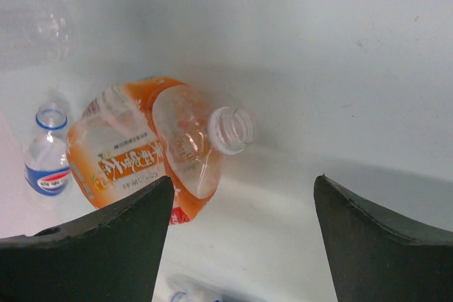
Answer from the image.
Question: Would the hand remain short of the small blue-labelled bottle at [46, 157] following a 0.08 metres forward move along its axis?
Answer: yep

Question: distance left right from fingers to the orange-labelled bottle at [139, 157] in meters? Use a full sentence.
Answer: The side offset from the fingertips to the orange-labelled bottle at [139, 157] works out to 0.082 metres left.

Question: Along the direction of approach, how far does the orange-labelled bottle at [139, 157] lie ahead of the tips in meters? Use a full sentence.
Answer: The orange-labelled bottle at [139, 157] lies ahead of the gripper tips, along the gripper axis, by 0.050 metres.

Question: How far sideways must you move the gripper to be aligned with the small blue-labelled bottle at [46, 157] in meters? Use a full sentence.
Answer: Relative to the jaws, the side-to-side position of the small blue-labelled bottle at [46, 157] is 0.255 metres left.

